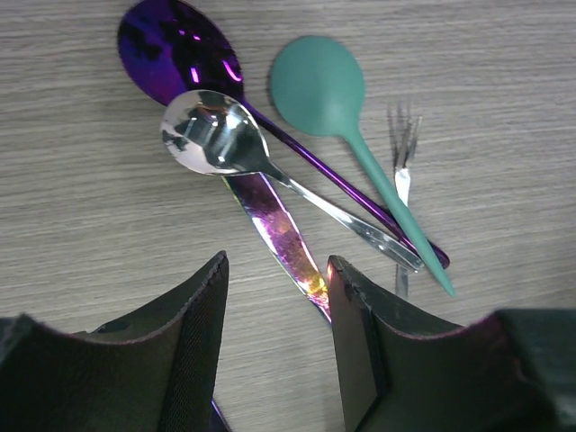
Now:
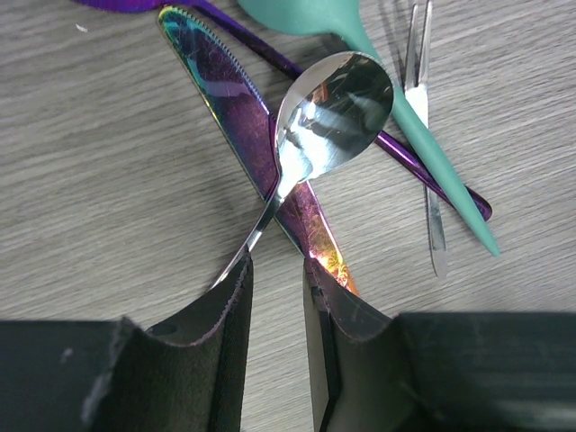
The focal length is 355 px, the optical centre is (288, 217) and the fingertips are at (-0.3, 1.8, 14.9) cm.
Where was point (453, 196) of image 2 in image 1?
[419, 248]
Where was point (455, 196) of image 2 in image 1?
[421, 248]
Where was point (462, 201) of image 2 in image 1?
[425, 252]
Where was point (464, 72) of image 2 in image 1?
[439, 164]
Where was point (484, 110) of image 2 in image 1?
[449, 192]
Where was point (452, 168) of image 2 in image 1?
[419, 228]
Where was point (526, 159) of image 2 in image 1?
[474, 233]
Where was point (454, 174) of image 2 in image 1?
[420, 232]
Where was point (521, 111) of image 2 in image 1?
[474, 198]
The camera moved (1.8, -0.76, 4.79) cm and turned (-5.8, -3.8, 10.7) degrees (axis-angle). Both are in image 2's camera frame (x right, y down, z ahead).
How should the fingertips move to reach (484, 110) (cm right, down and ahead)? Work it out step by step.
In image 1: (449, 192)
Lens distortion: small, but there's too little parallax to triangulate reliably
Estimated depth ≈ 14.7 cm
Right of the camera = (x - centre x) × depth / focal length = (484 - 288) × 14.7 / 355 = 8.1 cm
Down from the camera = (y - centre y) × depth / focal length = (110 - 217) × 14.7 / 355 = -4.4 cm
From the fingertips = (right, down, depth) - fingertips = (8.1, -4.4, 14.7) - (-0.3, 1.8, 14.9) = (8.4, -6.2, -0.2) cm
If I closed now, would that point be between the fingertips? no
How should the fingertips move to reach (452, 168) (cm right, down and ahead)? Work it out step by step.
In image 1: (419, 228)
Lens distortion: small
Without the rotation = (419, 228) rotated by (5.8, 3.8, -10.7) degrees = (444, 164)
Parallax in x = 444 - 452 = -8 px, too small to triangulate
Estimated depth ≈ 14.8 cm
Right of the camera = (x - centre x) × depth / focal length = (452 - 288) × 14.8 / 355 = 6.8 cm
Down from the camera = (y - centre y) × depth / focal length = (168 - 217) × 14.8 / 355 = -2.0 cm
From the fingertips = (right, down, depth) - fingertips = (6.8, -2.0, 14.8) - (-0.3, 1.8, 14.9) = (7.1, -3.8, -0.1) cm
If I closed now, would that point be between the fingertips? no
